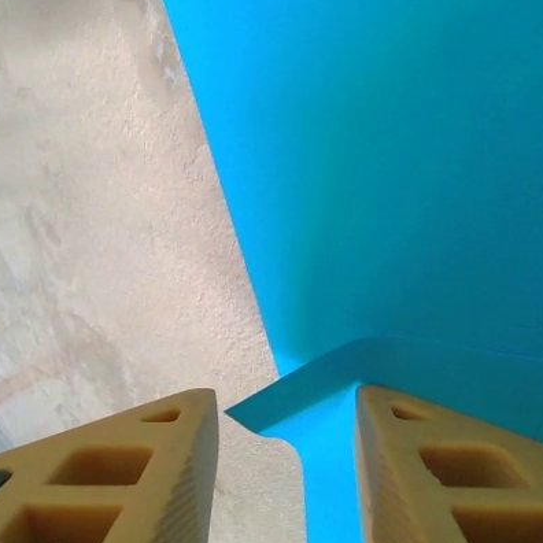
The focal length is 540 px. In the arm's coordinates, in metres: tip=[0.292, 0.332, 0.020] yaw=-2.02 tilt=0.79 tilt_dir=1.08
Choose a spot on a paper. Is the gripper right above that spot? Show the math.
Paper: pixel (469, 96)
Going straight down, the gripper lands at: (290, 410)
Gap right in the picture ≈ 0.022 m
Gap up in the picture ≈ 0.057 m
Picture right, in the arm's axes = (cos(yaw), sin(yaw)) = (cos(-2.02), sin(-2.02)) = (-0.434, -0.901)
Picture up, in the arm's axes = (-sin(yaw), cos(yaw)) = (0.901, -0.434)
Move = gap right · picture right + gap up · picture up = 0.022 · (-0.434, -0.901) + 0.057 · (0.901, -0.434) = (0.042, -0.045) m
Target = tip + move = (0.292, 0.332) + (0.042, -0.045) = (0.334, 0.287) m
Distance to move = √(0.042² + (-0.045)²) = 0.062 m
Lined up (within 0.02 m)? 0.062 ≥ 0.02, so no
